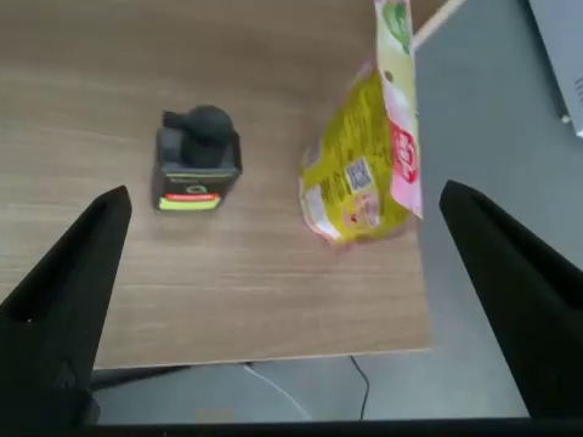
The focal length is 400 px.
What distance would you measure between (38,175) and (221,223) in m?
0.166

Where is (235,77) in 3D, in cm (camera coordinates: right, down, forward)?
(-5.9, -14.9, 41.1)

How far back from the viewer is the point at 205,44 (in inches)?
15.91

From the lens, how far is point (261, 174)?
399 millimetres

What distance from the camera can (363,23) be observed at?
1.621 feet

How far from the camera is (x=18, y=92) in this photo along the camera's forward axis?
1.070 feet

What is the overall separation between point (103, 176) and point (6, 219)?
85 millimetres

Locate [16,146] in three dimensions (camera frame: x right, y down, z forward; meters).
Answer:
(-0.236, -0.062, 0.317)

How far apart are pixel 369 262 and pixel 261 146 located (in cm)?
16.4

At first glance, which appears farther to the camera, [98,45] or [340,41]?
[340,41]

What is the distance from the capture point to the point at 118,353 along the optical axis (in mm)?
315

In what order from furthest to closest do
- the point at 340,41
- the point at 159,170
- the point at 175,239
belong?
the point at 340,41 > the point at 175,239 > the point at 159,170

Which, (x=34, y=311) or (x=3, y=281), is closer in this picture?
(x=34, y=311)

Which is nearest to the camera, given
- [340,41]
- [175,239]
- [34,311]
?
[34,311]

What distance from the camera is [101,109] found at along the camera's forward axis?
0.351 metres

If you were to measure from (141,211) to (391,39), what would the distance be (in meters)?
0.244

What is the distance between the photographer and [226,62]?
1.346 feet

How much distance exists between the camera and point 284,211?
15.70 inches

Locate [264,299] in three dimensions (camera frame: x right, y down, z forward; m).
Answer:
(-0.026, 0.076, 0.370)

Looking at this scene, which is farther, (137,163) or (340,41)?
(340,41)

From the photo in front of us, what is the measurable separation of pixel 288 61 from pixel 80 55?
0.215 m

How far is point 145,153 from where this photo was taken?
0.358m

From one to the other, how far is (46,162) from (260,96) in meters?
0.218
